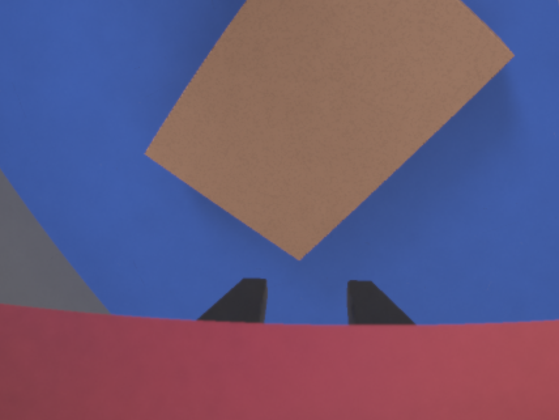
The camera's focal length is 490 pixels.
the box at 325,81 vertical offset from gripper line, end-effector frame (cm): up by 2.3
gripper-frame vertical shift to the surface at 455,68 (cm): up by 3.7
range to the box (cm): 30.9
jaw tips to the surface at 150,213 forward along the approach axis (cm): 29.4
